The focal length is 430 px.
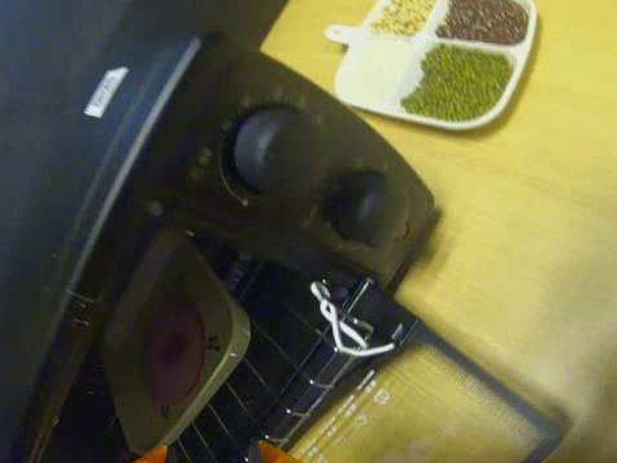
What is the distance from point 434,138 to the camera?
0.276 meters

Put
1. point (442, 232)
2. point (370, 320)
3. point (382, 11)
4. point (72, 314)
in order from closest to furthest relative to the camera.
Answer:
point (72, 314) < point (370, 320) < point (442, 232) < point (382, 11)

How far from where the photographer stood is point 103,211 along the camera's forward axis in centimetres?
12.1

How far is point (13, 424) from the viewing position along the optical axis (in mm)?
131

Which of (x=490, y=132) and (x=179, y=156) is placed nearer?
(x=179, y=156)

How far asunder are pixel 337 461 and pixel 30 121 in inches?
17.15

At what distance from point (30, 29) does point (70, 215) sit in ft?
1.101

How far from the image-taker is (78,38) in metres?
0.339

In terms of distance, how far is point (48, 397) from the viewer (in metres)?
0.130

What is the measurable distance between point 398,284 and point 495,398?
0.102m

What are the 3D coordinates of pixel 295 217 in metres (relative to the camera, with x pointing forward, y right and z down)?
(0.173, -0.005, -0.006)

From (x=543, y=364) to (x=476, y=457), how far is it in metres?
0.065

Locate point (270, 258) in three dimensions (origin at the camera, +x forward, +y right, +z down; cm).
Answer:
(17.4, -1.6, 1.3)

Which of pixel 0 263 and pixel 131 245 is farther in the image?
pixel 0 263

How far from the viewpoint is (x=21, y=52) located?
12.12 inches

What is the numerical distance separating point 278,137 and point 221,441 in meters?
0.211

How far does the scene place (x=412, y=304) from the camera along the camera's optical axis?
24.9 cm

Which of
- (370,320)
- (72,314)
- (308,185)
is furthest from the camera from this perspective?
(370,320)

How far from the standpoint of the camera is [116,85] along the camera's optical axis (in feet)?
0.527

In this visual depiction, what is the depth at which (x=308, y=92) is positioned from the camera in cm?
15.4

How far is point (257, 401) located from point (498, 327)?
14.6cm

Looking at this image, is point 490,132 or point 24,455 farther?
point 490,132

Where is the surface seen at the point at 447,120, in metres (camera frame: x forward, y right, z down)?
(0.258, 0.095, -0.083)
